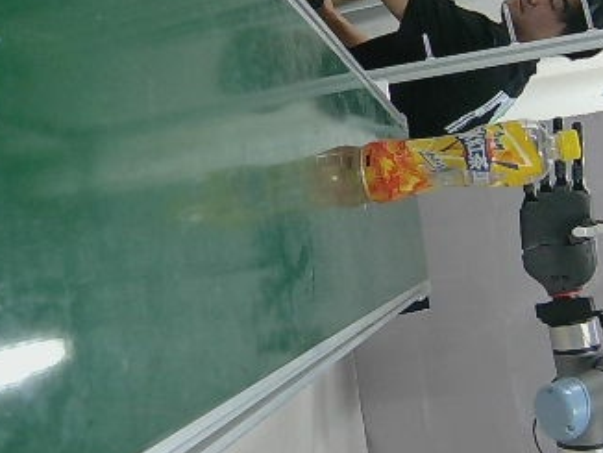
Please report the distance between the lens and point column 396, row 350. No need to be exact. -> 6 feet
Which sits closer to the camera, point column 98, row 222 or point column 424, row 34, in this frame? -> point column 98, row 222
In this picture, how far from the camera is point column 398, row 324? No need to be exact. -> 6 feet
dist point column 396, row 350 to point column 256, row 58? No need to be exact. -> 4 feet
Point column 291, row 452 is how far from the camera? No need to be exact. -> 4 feet
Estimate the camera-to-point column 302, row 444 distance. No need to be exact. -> 4 feet
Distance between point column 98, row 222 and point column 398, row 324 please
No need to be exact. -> 5 feet
